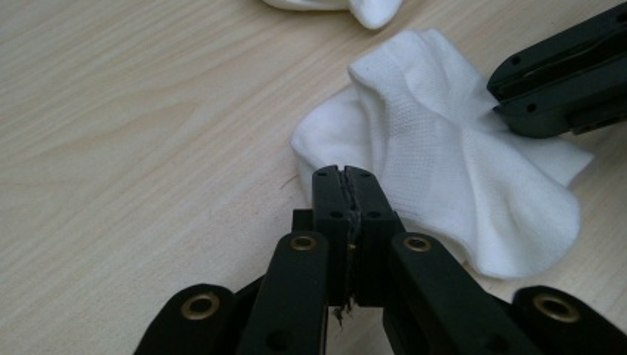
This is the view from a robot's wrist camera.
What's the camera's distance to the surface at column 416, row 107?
10.3cm.
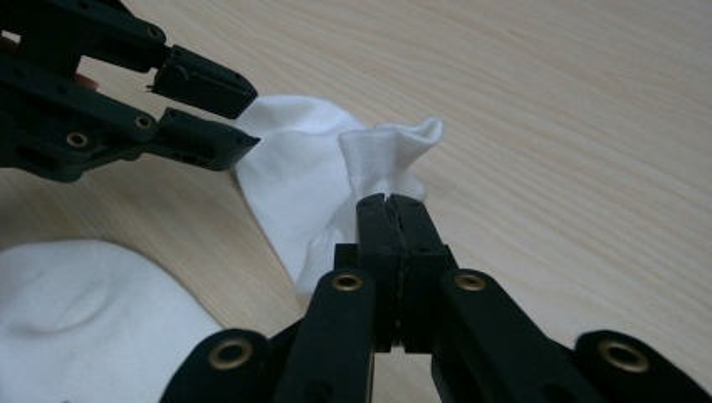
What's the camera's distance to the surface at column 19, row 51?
13.0cm.
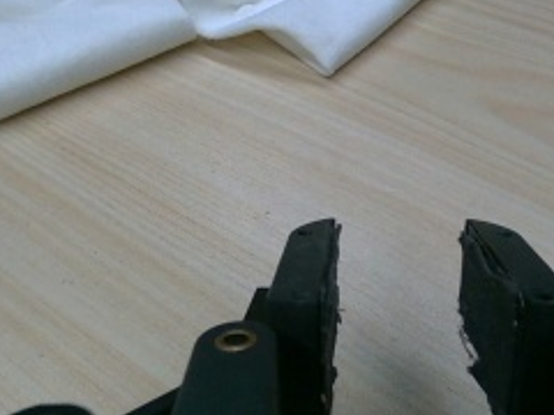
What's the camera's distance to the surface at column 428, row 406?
11.6cm.
